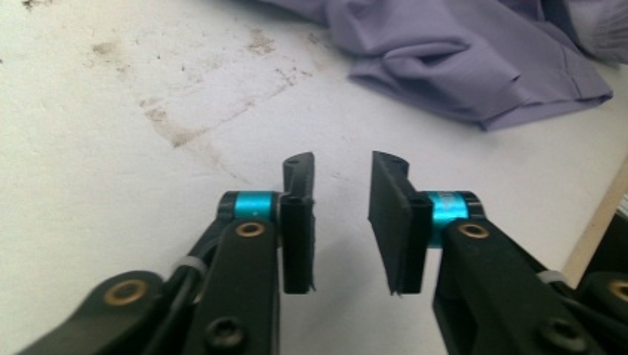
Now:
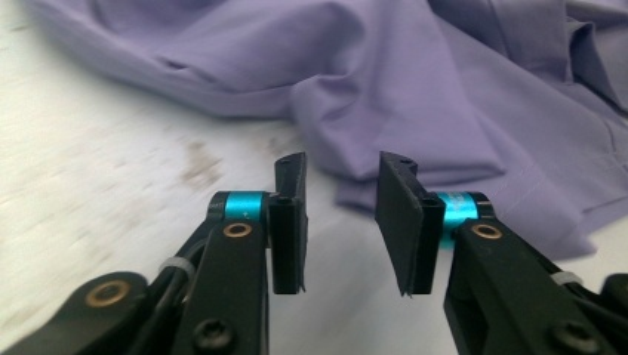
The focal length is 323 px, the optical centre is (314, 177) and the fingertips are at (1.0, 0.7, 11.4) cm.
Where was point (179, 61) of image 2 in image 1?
out of view
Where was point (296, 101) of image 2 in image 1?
[329, 3]
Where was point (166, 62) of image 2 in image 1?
out of view
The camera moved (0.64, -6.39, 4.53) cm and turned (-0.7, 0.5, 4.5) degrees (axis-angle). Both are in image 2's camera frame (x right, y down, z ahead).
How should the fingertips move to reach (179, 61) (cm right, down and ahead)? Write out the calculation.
In image 1: out of view, so can't triangulate
Depth ~ 12.5 cm
Right of the camera = (x - centre x) * depth / focal length = (179 - 314) * 12.5 / 323 = -5.2 cm
Down from the camera = (y - centre y) * depth / focal length = (61 - 177) * 12.5 / 323 = -4.5 cm
Offset = (right, down, depth) - fingertips = (-5.2, -4.5, 12.5) - (1.0, 0.7, 11.4) = (-6.2, -5.2, 1.1) cm
Between the fingers? no
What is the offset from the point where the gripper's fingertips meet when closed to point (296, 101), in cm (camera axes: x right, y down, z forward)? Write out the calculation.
In image 1: (329, 3)
Lens distortion: small
Without the rotation = (329, 3) rotated by (0.7, -0.5, -4.5) degrees = (312, -3)
Shift in y = -3 - 101 = -104 px
Pixels from centre = -3 - 177 = -180 px
Depth = (focal length * move down - pixels from centre * move ahead) / shift = (323 * (-6.39) - (-180) * 4.53) / (-104) = (-2063.97 - (-815.4)) / (-104) = -1248.57 / (-104) = 12.0 cm
Right of the camera = (x - centre x) * depth / focal length = (296 - 314) * 12.0 / 323 = -0.7 cm
Down from the camera = (y - centre y) * depth / focal length = (101 - 177) * 12.0 / 323 = -2.8 cm
Offset = (right, down, depth) - fingertips = (-0.7, -2.8, 12.0) - (1.0, 0.7, 11.4) = (-1.7, -3.5, 0.6) cm
Between the fingers? no
